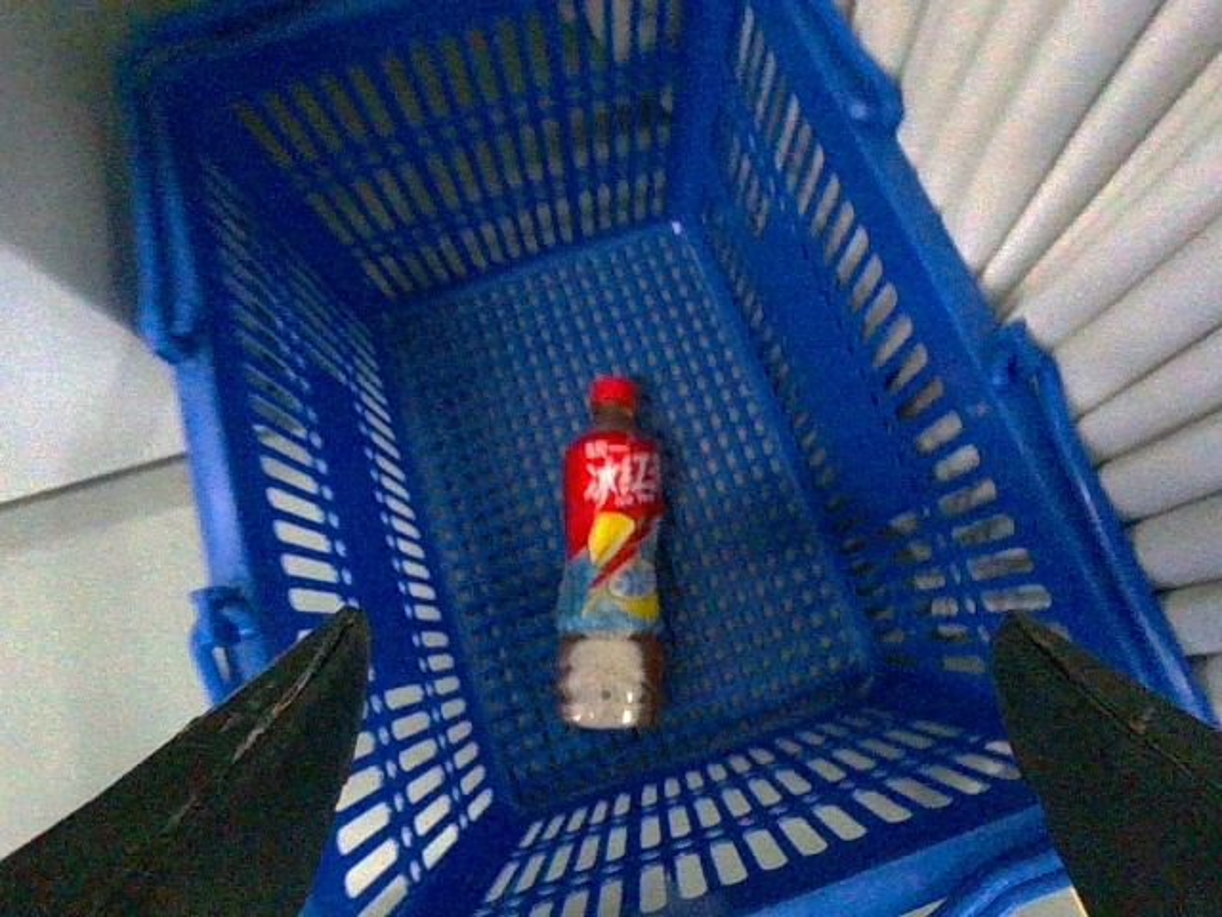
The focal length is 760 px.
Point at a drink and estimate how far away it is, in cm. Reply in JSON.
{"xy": [608, 667], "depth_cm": 44.8}
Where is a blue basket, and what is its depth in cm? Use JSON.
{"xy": [417, 218], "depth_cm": 49.4}
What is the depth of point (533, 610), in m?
0.504
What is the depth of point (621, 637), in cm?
45.2
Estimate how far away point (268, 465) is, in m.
0.344
